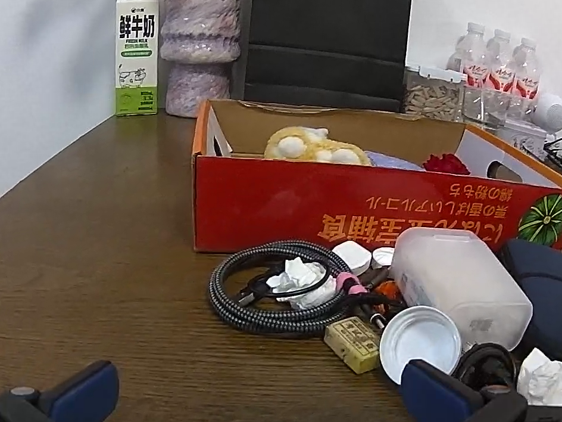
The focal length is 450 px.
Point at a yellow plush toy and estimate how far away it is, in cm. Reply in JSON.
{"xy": [299, 144], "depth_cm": 39.7}
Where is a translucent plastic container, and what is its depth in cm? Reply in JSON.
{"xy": [447, 270], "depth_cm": 24.1}
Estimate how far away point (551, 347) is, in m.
0.212
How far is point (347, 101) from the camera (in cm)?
68.1
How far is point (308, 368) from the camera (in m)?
0.223
